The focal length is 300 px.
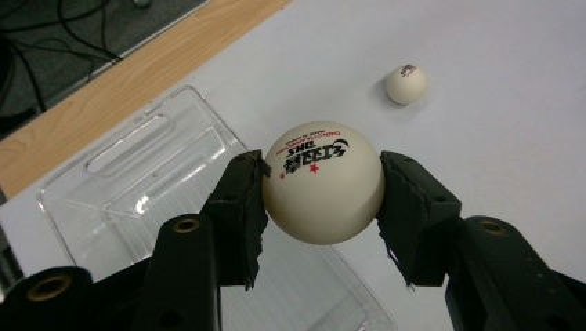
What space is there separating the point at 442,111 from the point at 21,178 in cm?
48.3

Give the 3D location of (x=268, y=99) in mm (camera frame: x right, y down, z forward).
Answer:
(-27, -74, 337)

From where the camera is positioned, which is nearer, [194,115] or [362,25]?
[194,115]

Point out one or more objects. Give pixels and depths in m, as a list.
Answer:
- small ball (405, 84): 0.294 m
- tray (130, 200): 0.310 m

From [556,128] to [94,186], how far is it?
0.486 meters

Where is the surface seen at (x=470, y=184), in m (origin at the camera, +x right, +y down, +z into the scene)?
(0.175, 0.018, 0.295)

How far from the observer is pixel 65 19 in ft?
4.074

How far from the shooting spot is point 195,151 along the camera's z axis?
0.323 metres

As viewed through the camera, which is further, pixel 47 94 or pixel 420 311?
pixel 47 94

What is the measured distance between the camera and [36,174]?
34.7 centimetres

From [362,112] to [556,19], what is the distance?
25.5 cm

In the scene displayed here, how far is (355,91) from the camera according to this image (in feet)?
1.094

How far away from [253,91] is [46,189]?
0.708 ft

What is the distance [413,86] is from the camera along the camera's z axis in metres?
0.294

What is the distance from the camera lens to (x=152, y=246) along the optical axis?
0.294 metres

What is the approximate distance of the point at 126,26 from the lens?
3.974 feet

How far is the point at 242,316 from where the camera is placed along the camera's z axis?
0.270 meters

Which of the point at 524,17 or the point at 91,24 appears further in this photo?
the point at 91,24
